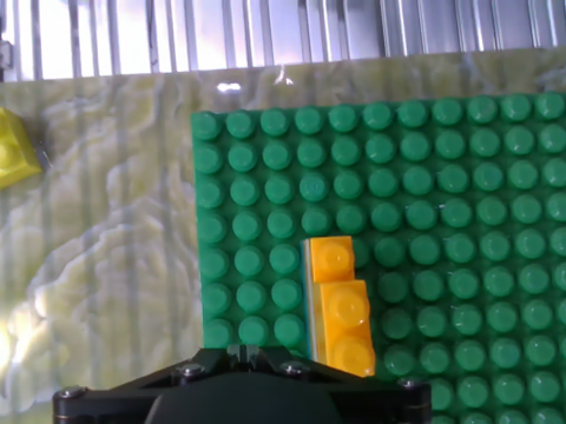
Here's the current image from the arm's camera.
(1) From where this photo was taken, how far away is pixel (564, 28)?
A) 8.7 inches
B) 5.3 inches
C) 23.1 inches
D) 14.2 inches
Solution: C) 23.1 inches
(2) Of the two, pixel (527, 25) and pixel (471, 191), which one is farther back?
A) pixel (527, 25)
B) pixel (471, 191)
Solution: A) pixel (527, 25)
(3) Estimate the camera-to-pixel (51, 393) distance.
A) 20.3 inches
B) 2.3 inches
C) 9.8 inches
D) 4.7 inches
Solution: A) 20.3 inches
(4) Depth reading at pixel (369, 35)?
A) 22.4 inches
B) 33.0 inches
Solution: A) 22.4 inches
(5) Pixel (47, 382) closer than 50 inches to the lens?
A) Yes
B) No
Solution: A) Yes
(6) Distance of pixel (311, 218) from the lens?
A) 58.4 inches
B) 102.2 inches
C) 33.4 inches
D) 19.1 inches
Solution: D) 19.1 inches
